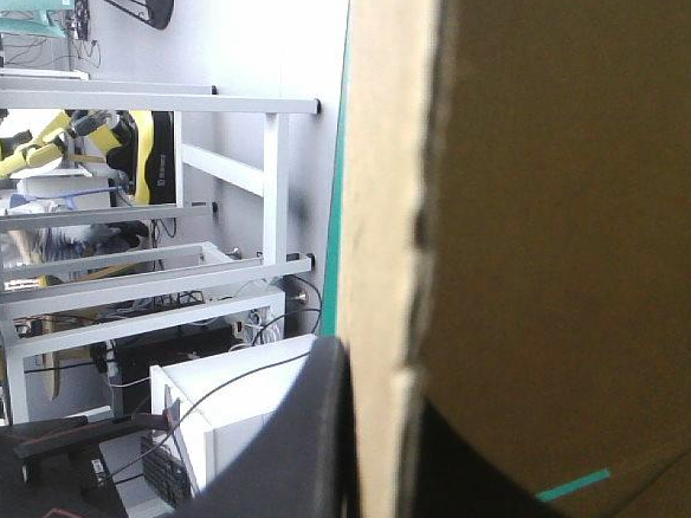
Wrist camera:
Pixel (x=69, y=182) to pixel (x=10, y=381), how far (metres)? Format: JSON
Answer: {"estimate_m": 2.44}
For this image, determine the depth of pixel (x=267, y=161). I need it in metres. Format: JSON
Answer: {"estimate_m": 2.29}
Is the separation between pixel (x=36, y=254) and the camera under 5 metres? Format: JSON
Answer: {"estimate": true}
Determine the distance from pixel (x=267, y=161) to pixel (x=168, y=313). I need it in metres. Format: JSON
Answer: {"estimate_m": 0.69}
